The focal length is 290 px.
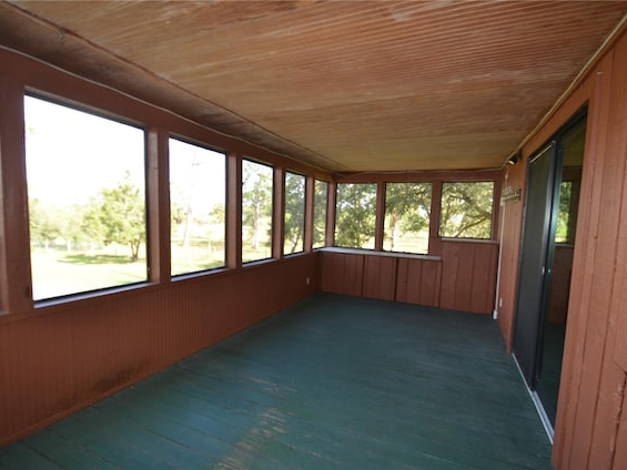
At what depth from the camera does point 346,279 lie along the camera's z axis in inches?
228

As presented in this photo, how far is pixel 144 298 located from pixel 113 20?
2.10 metres

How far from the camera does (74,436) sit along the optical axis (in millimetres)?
1949

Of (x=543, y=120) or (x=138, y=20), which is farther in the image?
(x=543, y=120)

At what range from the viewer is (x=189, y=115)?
290 centimetres

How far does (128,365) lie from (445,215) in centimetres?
515

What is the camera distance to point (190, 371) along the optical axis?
2809 millimetres

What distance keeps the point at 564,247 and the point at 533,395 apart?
8.62 ft

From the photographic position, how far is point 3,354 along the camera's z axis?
5.94ft

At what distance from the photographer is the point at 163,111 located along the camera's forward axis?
2683 mm

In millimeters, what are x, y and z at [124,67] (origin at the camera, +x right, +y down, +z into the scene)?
(-1239, -1104, 1928)

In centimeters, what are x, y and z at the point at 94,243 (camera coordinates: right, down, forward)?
(-176, 7, 237)

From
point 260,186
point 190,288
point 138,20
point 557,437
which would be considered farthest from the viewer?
point 260,186

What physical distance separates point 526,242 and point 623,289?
81.2 inches

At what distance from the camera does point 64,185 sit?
2.15 m

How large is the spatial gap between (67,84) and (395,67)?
2.20m

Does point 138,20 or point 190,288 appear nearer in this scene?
point 138,20

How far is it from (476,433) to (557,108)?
8.34 ft

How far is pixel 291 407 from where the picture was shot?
2322 mm

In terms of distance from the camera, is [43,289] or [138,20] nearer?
[138,20]

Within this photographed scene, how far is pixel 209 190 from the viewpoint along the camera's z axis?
337cm

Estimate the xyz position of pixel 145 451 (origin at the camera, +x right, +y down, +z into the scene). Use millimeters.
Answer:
(-1051, 1362, 1841)

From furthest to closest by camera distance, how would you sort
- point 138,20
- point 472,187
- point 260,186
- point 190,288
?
point 472,187
point 260,186
point 190,288
point 138,20
